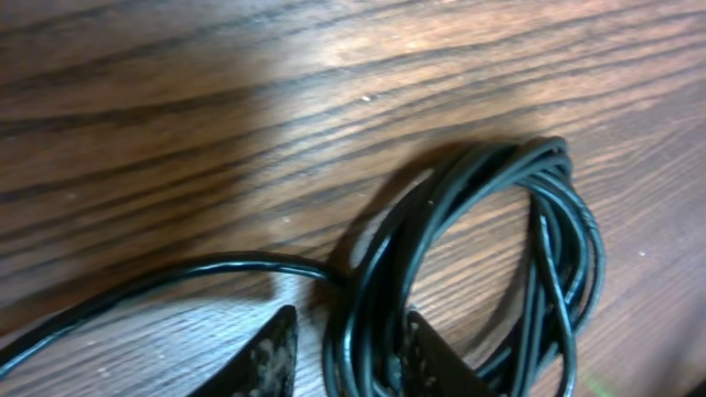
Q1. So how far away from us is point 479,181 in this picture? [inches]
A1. 4.2 inches

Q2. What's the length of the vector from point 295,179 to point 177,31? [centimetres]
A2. 4.1 centimetres

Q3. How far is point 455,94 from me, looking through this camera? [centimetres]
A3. 10.5 centimetres

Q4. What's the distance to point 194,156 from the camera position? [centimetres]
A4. 8.1 centimetres

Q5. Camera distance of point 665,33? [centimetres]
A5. 13.5 centimetres

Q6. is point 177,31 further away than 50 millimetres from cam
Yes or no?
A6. Yes

